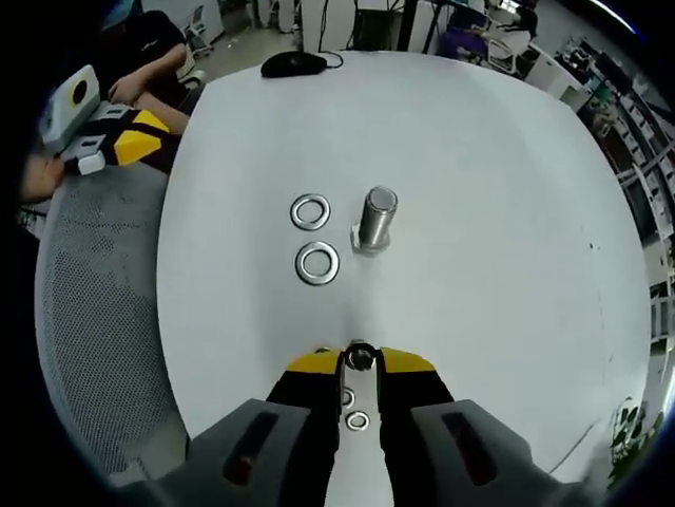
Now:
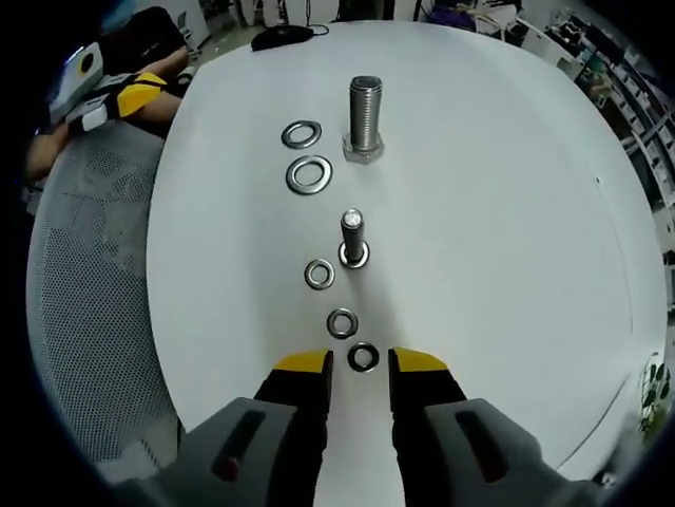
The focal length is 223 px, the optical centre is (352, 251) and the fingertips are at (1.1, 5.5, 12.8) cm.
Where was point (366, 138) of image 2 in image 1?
[375, 239]
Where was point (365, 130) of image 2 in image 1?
[375, 235]
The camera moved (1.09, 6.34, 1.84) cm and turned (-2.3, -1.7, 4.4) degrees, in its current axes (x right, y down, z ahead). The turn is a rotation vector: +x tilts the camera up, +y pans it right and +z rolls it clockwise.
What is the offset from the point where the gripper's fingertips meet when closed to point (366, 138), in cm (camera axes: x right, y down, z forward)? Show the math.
Match in image 1: (375, 239)
Lens distortion: too large to triangulate
Depth by eye ≈ 14.4 cm
Right of the camera ≈ 1.0 cm
Down from the camera ≈ -8.0 cm
Offset = (right, down, depth) − fingertips = (1.0, -8.0, 14.4) − (1.1, 5.5, 12.8) = (-0.1, -13.5, 1.6) cm
Between the fingers? no
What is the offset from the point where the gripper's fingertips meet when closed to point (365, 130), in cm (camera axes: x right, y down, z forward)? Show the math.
Match in image 1: (375, 235)
Lens distortion: too large to triangulate
Depth by eye ≈ 13.6 cm
Right of the camera ≈ 0.9 cm
Down from the camera ≈ -8.2 cm
Offset = (right, down, depth) − fingertips = (0.9, -8.2, 13.6) − (1.1, 5.5, 12.8) = (-0.2, -13.7, 0.8) cm
Between the fingers? no
